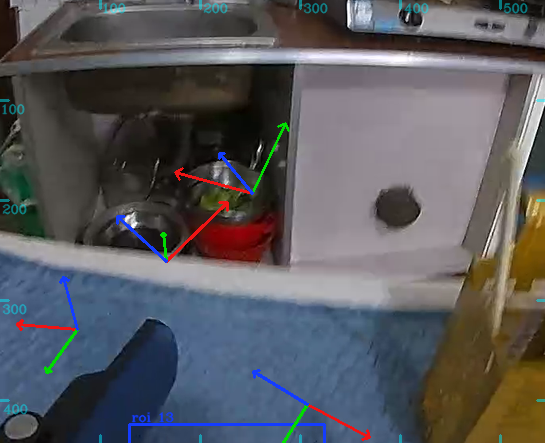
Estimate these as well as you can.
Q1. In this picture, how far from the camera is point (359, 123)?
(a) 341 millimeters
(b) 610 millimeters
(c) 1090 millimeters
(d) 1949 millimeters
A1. (c) 1090 millimeters

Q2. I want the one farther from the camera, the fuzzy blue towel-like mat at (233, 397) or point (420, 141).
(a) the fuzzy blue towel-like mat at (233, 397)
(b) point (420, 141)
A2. (b) point (420, 141)

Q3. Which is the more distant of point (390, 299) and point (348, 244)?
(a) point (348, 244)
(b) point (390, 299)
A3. (a) point (348, 244)

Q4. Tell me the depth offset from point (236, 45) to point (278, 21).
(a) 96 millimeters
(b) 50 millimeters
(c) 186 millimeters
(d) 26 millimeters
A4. (c) 186 millimeters

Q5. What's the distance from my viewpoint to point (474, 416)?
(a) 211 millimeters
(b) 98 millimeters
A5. (a) 211 millimeters

